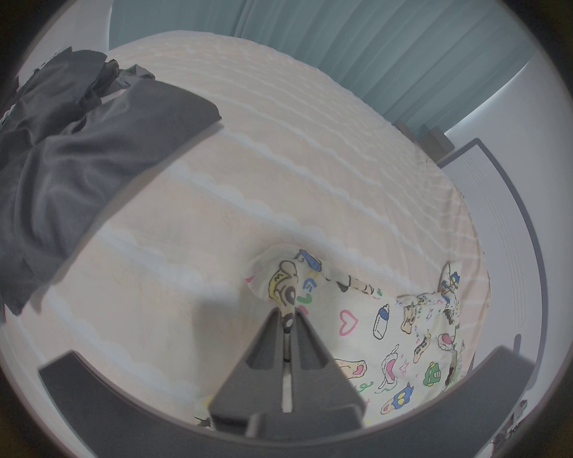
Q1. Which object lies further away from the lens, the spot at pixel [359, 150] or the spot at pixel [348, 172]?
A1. The spot at pixel [359, 150]

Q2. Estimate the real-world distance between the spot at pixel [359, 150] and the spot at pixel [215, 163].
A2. 0.281 metres

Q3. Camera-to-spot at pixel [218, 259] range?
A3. 0.105 metres

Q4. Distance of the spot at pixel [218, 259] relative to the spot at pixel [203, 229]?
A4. 0.026 metres

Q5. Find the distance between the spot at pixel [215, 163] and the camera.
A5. 0.136 metres

